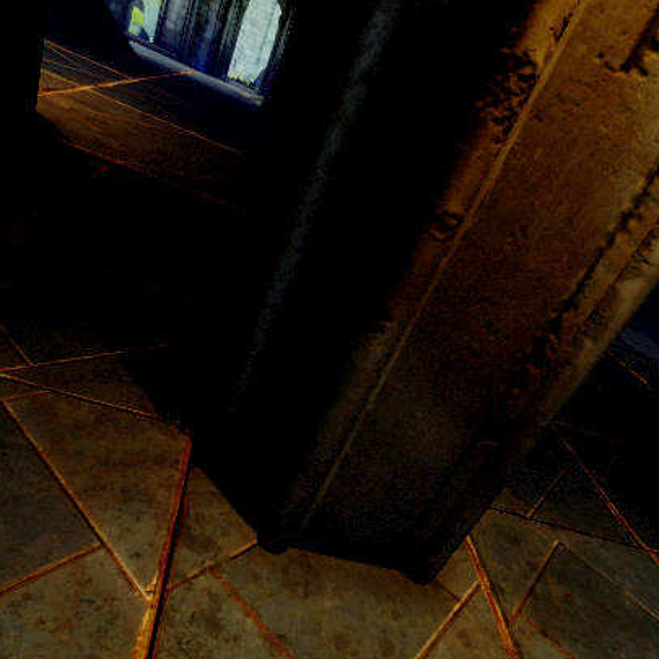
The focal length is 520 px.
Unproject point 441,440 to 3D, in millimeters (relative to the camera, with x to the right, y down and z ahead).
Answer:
(314, 317, 1434)

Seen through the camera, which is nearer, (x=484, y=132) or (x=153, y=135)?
(x=484, y=132)

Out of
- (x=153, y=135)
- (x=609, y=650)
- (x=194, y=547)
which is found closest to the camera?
(x=194, y=547)

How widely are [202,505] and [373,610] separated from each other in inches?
24.2

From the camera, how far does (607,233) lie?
1.22 m

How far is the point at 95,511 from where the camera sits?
1391 mm

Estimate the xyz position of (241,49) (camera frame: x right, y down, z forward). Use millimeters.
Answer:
(-5857, -18247, 36804)

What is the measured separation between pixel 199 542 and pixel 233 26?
17855mm

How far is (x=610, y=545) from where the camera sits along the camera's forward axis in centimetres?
231

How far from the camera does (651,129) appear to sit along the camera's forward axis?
3.70 ft

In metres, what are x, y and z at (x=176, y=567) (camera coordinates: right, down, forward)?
(-0.42, 0.65, 1.35)

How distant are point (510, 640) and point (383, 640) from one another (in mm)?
480

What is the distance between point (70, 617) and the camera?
1.11m

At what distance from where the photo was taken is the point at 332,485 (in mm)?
1472

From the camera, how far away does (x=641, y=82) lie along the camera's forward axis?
109cm

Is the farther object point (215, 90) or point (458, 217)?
point (215, 90)

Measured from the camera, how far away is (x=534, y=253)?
122 centimetres

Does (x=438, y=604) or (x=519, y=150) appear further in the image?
(x=438, y=604)

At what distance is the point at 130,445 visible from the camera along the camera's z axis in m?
1.67

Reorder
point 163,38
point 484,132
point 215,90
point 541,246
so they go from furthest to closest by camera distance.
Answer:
1. point 163,38
2. point 215,90
3. point 541,246
4. point 484,132

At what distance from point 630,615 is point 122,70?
10.4 metres

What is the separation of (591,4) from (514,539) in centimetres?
180

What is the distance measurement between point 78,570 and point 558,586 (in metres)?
1.69
